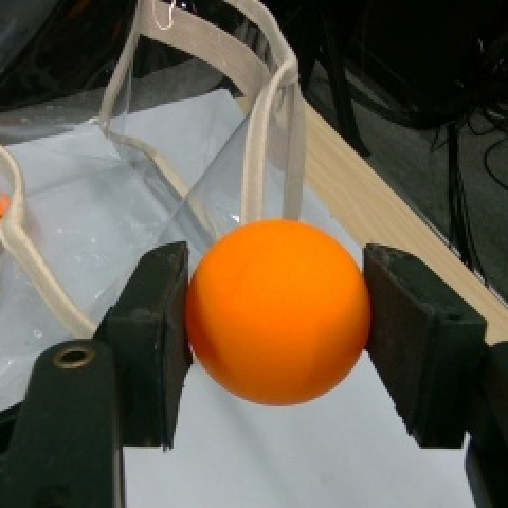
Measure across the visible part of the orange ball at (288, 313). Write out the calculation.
Real size ≈ 3.5 cm
Edge pixels: (187, 313), (369, 313)
Apparent size = 369 - 187 = 182 px
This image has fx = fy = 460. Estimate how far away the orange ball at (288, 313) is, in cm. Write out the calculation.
Depth = focal length · real size / apparent size = 460 · 3.5 / 182 = 8.8 cm
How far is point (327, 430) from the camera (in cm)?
31.4
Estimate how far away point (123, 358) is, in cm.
7.2
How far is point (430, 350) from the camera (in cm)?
7.2
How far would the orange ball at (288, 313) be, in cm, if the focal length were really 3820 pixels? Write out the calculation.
Depth = focal length · real size / apparent size = 3820 · 3.5 / 182 = 73.5 cm
